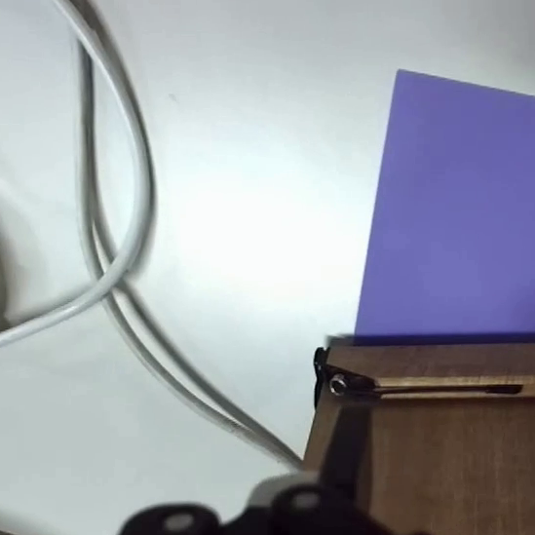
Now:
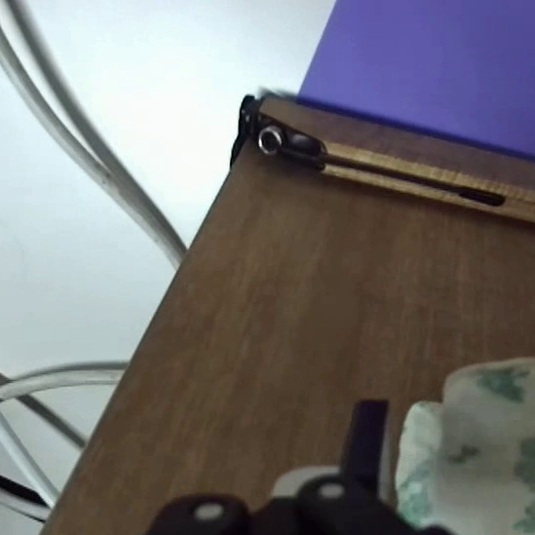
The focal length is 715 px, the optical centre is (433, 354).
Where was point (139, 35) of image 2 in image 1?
[237, 325]
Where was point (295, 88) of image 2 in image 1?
[352, 330]
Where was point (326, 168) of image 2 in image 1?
[382, 396]
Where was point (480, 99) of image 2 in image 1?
[491, 304]
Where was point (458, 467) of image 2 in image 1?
out of view
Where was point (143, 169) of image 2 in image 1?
[259, 412]
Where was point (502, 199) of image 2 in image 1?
[520, 387]
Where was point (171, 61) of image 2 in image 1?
[262, 336]
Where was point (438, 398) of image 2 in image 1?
out of view
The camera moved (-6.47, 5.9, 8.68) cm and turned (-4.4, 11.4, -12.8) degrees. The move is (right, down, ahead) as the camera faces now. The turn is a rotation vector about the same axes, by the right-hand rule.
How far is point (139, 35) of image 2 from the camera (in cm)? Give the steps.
Same point in image 1: (237, 325)
Lens distortion: small
With the camera's turn undone = (237, 325) rotated by (4.4, -11.4, 12.8) degrees = (91, 202)
Disparity in y = 202 - 35 = 167 px
Pixels from centre = 202 - 354 = -152 px
Depth = (focal length * move down - pixels from centre * move ahead) / disparity = (715 * 5.9 - (-152) * 8.68) / 167 = (4218.5 - (-1319.36)) / 167 = 5537.86 / 167 = 33.2 cm
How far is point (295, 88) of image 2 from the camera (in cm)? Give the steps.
Same point in image 1: (352, 330)
Lens distortion: small
With the camera's turn undone = (352, 330) rotated by (4.4, -11.4, 12.8) degrees = (217, 238)
Disparity in y = 238 - 88 = 150 px
Pixels from centre = 238 - 354 = -116 px
Depth = (focal length * move down - pixels from centre * move ahead) / disparity = (715 * 5.9 - (-116) * 8.68) / 150 = (4218.5 - (-1006.88)) / 150 = 5225.38 / 150 = 34.8 cm
